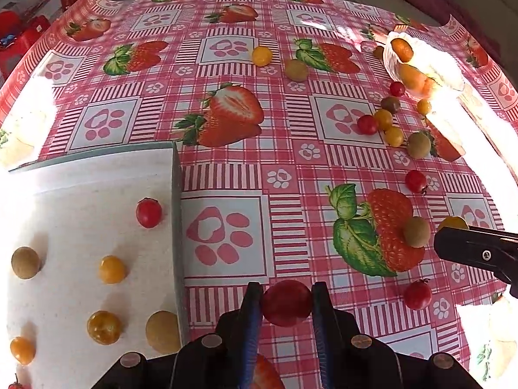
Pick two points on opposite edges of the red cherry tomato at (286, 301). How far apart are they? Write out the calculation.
True span: about 2.2 cm
Edge pixels: (286, 279), (286, 327)
Apparent span = 327 - 279 = 48 px
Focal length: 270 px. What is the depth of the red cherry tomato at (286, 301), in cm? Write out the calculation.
Distance from the camera = focal length * true span / apparent span = 270 * 2.2 / 48 = 12.4 cm
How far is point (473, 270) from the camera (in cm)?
21.5
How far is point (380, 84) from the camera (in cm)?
30.0
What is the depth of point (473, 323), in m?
0.19
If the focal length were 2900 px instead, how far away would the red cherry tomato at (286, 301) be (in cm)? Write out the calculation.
Distance from the camera = focal length * true span / apparent span = 2900 * 2.2 / 48 = 132.9 cm
